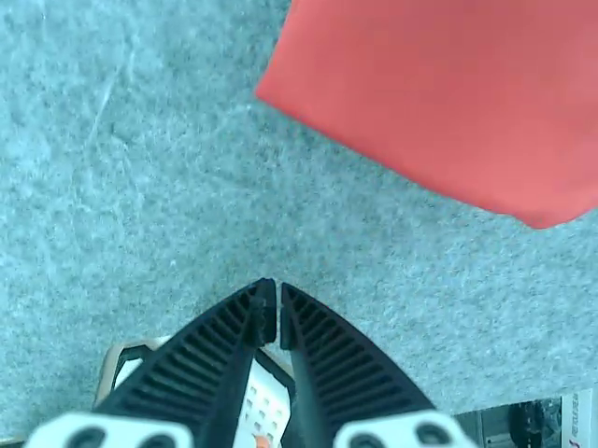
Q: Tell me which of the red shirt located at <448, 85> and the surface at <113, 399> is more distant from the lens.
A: the red shirt located at <448, 85>
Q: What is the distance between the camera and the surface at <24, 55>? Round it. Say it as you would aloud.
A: twenty centimetres
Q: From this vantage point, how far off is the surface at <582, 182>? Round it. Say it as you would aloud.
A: eighteen centimetres
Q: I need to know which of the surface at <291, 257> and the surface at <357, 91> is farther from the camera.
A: the surface at <291, 257>
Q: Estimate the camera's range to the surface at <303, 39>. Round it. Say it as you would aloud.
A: sixteen centimetres
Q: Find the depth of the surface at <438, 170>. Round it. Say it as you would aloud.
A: eighteen centimetres
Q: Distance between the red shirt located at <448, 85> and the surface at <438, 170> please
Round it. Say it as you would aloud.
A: three centimetres
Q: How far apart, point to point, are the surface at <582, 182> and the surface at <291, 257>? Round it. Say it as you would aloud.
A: fourteen centimetres
